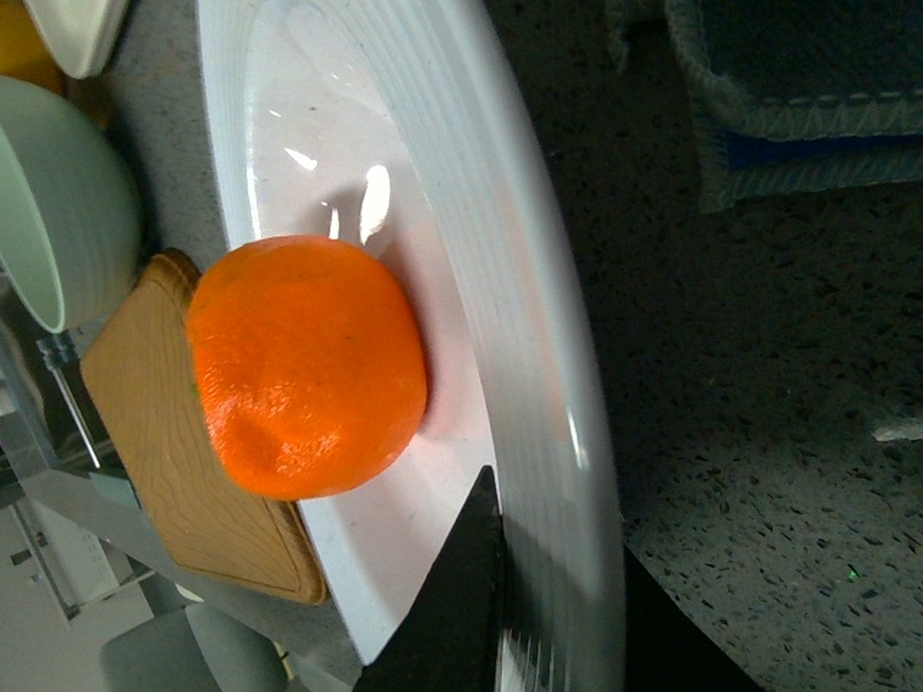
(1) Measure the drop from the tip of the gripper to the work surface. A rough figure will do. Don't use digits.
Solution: two inches
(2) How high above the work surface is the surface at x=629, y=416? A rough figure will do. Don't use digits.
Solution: zero inches
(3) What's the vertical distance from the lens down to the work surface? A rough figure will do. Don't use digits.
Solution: five inches
